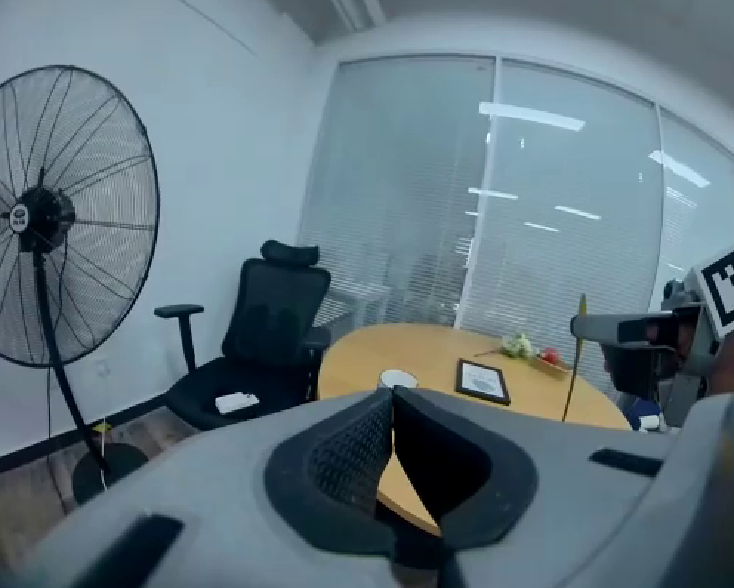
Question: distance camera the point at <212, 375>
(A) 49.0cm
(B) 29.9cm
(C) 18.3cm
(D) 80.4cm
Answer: D

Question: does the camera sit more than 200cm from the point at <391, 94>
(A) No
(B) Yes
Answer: A

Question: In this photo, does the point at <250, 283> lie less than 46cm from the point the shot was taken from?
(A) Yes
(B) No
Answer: B

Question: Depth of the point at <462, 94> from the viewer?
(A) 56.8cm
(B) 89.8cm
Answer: B

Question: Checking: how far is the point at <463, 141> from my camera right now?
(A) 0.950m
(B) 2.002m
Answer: A

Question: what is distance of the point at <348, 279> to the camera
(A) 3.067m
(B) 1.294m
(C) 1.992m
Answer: B

